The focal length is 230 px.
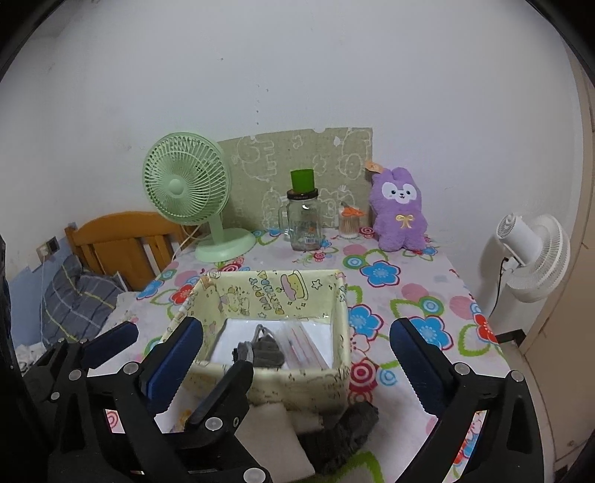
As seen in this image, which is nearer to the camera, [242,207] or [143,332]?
[143,332]

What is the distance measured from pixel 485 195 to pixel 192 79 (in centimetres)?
97.5

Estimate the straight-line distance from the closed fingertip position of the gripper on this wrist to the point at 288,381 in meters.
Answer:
0.085

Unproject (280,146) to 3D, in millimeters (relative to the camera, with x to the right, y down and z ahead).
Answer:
(-41, -293, 575)

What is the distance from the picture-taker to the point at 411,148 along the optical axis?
52.2 cm

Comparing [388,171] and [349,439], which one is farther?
[388,171]

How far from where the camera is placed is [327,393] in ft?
0.605

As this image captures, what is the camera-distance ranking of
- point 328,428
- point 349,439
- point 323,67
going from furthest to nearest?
1. point 323,67
2. point 328,428
3. point 349,439

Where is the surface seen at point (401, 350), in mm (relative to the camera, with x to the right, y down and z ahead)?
(51, 46, 95)

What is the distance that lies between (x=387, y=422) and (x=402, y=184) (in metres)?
0.512

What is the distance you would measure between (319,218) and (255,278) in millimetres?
270

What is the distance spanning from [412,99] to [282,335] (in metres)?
0.639

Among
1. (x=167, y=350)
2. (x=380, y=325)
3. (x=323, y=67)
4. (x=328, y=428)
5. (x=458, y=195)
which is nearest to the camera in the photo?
(x=167, y=350)

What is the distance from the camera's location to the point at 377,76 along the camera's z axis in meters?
0.435

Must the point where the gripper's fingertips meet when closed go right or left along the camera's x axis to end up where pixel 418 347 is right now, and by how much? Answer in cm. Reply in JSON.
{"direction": "right", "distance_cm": 5.1}

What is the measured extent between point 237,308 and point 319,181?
1.392 ft

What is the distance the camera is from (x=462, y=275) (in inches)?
26.85

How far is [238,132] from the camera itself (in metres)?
0.563

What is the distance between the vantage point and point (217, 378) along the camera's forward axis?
0.186 meters

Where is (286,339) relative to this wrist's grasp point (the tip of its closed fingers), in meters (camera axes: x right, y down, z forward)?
(-0.013, 0.076, 0.160)

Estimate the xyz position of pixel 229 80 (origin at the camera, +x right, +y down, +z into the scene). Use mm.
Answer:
(-185, -484, 482)

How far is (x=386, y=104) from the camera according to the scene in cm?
47.3

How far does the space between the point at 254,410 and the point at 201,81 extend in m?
0.759

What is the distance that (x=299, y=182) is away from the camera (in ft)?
1.603

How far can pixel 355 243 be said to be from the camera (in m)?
0.564

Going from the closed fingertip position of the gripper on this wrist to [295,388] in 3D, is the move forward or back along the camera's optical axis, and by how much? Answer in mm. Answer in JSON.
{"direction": "forward", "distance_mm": 55}

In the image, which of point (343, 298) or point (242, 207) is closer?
point (343, 298)
